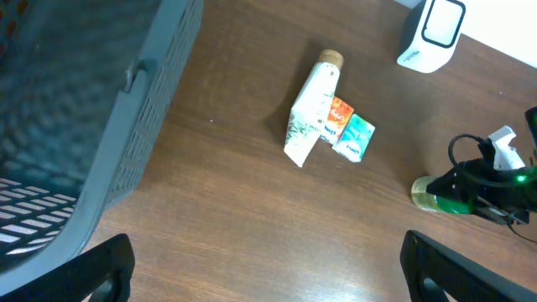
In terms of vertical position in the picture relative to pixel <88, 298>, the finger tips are further up.
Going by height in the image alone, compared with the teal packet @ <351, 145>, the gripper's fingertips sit lower.
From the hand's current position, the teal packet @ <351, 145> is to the right.
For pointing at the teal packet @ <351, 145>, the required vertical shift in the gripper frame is down.
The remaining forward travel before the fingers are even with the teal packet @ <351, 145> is 37.2 cm.
